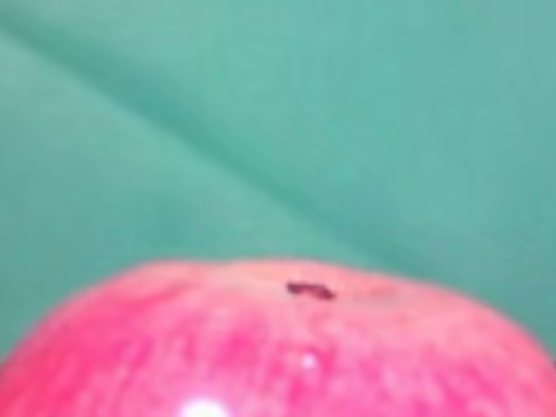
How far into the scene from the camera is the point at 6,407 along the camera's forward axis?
89 mm

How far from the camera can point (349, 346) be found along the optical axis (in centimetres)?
8.9

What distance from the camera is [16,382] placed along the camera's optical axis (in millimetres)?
91

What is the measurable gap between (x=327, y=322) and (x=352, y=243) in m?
0.05

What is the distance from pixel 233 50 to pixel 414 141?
0.112 feet

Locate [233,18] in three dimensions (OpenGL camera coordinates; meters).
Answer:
(-0.008, 0.032, -0.148)

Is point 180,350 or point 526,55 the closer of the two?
point 180,350

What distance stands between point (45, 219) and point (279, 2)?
54 millimetres

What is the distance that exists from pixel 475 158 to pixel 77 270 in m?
0.07

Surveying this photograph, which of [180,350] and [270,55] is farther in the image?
[270,55]

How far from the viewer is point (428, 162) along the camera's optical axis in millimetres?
146

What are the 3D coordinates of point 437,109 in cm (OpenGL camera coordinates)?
(2.7, 1.7, -14.6)

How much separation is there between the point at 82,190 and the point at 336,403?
7.8 cm

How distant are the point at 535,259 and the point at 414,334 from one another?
58 millimetres

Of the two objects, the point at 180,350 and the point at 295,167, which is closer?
the point at 180,350

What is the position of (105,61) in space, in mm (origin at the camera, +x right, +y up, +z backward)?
(-29, 25, -148)

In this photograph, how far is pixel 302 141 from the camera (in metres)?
0.15

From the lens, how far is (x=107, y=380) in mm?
85

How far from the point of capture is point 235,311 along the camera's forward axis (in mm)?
92

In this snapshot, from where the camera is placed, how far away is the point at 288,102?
14.7 centimetres

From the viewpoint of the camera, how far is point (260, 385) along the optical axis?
0.08 meters
